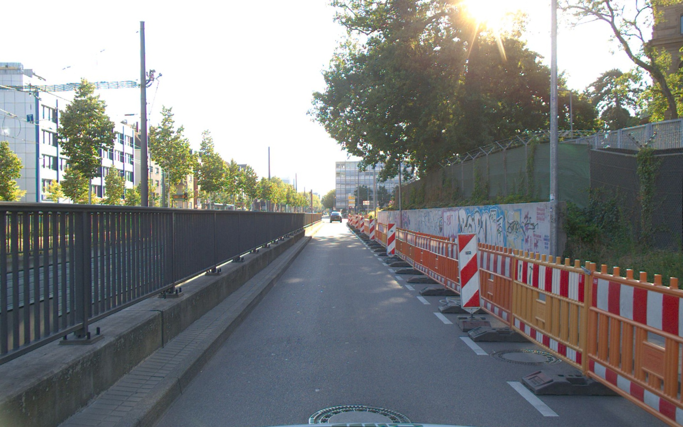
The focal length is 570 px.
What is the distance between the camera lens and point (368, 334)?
299 inches

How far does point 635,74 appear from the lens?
2726 cm

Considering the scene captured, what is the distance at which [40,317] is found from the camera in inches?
145

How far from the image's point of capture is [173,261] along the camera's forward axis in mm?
6765

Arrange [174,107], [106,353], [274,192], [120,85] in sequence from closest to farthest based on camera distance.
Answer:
[106,353]
[120,85]
[174,107]
[274,192]

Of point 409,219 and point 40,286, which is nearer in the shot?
point 40,286

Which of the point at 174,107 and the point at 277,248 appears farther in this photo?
the point at 174,107

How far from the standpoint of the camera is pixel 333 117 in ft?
152

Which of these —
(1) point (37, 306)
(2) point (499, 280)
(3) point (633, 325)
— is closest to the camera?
(1) point (37, 306)

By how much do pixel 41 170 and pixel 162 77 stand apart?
206ft

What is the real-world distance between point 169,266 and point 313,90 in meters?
41.0

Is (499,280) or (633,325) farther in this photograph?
(499,280)

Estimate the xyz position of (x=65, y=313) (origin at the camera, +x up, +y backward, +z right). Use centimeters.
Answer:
(-70, -405, -198)

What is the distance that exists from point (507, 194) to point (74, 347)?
19304 mm

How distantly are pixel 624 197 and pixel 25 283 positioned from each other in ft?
40.8

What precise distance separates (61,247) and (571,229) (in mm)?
11351

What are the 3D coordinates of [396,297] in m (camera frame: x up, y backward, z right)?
(-1.62, -11.20, 0.96)

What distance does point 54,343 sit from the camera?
152 inches

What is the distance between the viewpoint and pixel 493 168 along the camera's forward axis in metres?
23.5

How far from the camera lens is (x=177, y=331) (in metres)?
6.30

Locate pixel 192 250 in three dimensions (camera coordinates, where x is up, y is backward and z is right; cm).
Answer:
(-53, -781, -210)

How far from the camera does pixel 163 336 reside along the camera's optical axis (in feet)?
18.8

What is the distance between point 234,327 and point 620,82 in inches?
1071
